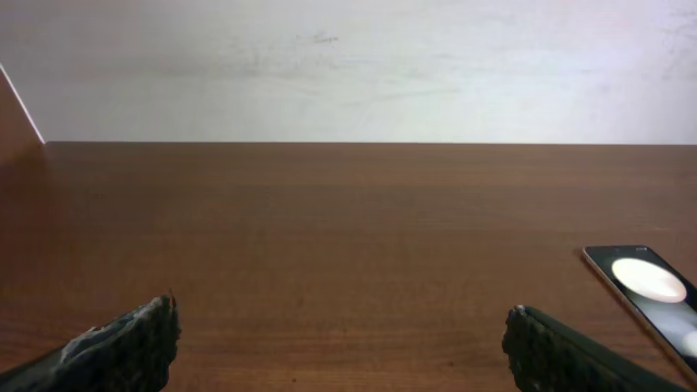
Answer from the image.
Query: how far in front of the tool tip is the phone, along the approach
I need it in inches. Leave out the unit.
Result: 6.9
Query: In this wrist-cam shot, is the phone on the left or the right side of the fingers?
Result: right
